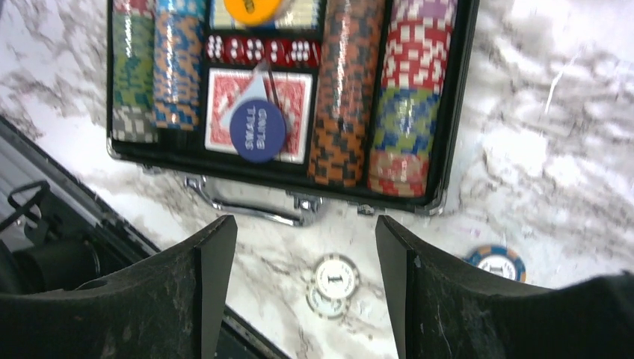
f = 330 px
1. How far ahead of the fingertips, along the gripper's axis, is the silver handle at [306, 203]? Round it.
6 cm
